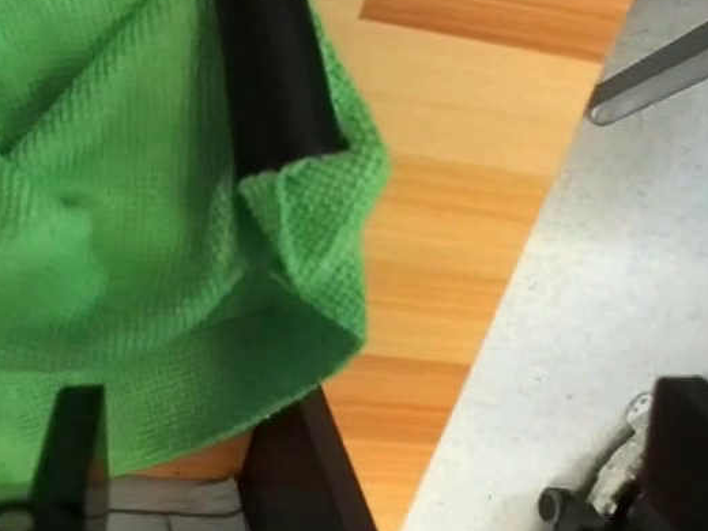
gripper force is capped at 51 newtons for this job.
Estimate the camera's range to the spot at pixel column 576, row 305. 108.4 centimeters.
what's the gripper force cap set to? 51 newtons
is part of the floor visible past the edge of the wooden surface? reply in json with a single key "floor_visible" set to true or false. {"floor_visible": true}
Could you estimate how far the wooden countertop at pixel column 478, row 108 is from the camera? 25.8 centimeters.
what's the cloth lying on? it's lying on a striped wooden surface.
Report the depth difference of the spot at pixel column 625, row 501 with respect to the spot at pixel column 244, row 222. 97.3 centimeters.
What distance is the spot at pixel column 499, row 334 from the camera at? 107.6 centimeters.
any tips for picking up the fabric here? pinch a raised fold gently and lift slowly so it doesn't snag or drag.
